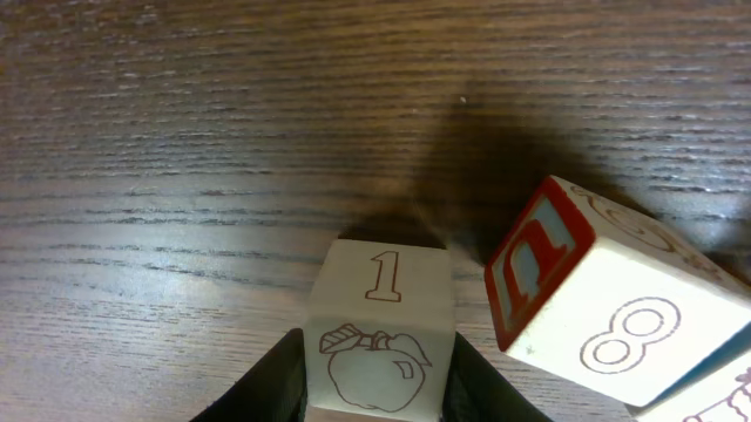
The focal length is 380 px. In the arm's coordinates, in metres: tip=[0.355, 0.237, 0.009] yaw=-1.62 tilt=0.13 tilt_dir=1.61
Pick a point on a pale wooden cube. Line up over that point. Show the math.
Pale wooden cube: at (710, 397)
Spot straight below the gripper: (371, 349)
Offset right in the picture ≈ 0.065 m
Offset up in the picture ≈ 0.011 m, after correcting for the viewing angle (in raw pixels, the point is below the landing spot)
Picture right, in the arm's axes = (cos(yaw), sin(yaw)) = (cos(-1.62), sin(-1.62)) = (-0.049, -0.999)
Picture up, in the arm's axes = (-sin(yaw), cos(yaw)) = (0.999, -0.049)
Move = offset right · picture right + offset up · picture up = 0.065 · (-0.049, -0.999) + 0.011 · (0.999, -0.049) = (0.008, -0.065) m
New position = tip + move = (0.355, 0.237) + (0.008, -0.065) = (0.363, 0.172) m
Distance to move = √(0.008² + (-0.065)²) = 0.065 m
Lined up before the move (within 0.02 m)? 0.065 ≥ 0.02, so no
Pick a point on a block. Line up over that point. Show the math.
Block: at (616, 306)
Spot straight below the gripper: (371, 349)
Offset right in the picture ≈ 0.044 m
Offset up in the picture ≈ 0.030 m
Picture right, in the arm's axes = (cos(yaw), sin(yaw)) = (cos(-1.62), sin(-1.62)) = (-0.049, -0.999)
Picture up, in the arm's axes = (-sin(yaw), cos(yaw)) = (0.999, -0.049)
Move = offset right · picture right + offset up · picture up = 0.044 · (-0.049, -0.999) + 0.030 · (0.999, -0.049) = (0.028, -0.045) m
New position = tip + move = (0.355, 0.237) + (0.028, -0.045) = (0.383, 0.192) m
Distance to move = √(0.028² + (-0.045)²) = 0.053 m
Lined up before the move (within 0.02 m)? 0.053 ≥ 0.02, so no
